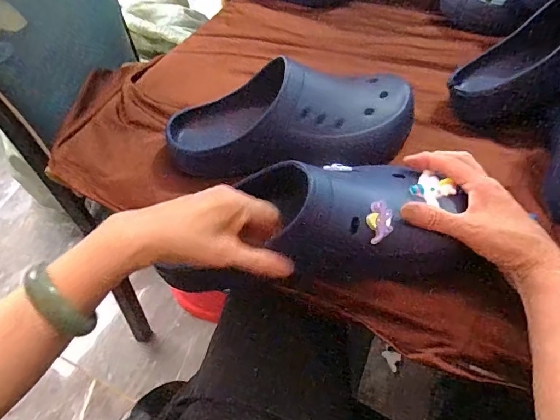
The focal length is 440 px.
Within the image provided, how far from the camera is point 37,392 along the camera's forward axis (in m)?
0.936

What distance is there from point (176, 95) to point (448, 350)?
19.24 inches

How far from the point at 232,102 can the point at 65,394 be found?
2.564 ft

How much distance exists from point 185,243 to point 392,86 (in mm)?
326

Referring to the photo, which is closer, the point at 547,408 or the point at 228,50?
the point at 547,408

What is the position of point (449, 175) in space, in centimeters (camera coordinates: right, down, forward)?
(15.2, -3.1, 39.3)

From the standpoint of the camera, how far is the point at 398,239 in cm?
40.6

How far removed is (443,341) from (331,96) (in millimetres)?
278

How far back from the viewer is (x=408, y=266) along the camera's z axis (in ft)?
1.324

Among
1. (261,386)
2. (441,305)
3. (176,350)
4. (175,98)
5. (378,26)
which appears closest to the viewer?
(441,305)

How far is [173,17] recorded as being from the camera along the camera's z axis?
4.017 ft

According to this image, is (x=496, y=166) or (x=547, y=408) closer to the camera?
(x=547, y=408)

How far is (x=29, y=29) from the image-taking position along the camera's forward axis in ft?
1.839

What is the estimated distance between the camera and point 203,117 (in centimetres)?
53.6

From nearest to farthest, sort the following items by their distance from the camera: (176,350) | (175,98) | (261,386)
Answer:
(261,386), (175,98), (176,350)

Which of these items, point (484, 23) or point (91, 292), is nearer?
point (91, 292)

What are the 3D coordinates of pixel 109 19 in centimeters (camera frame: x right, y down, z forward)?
(-27.9, -31.0, 71.5)

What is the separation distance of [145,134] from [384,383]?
2.416ft

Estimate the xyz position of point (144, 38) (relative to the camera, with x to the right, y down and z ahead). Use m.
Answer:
(-0.345, -0.436, 1.112)

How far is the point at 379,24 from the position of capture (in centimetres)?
73.5

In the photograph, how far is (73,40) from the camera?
622 millimetres

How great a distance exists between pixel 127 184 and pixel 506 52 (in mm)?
489

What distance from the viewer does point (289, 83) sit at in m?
0.470
